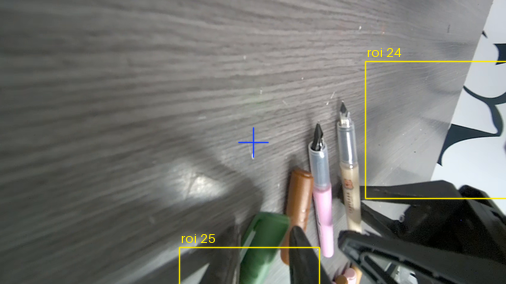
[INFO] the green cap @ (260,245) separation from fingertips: 0.002 meters
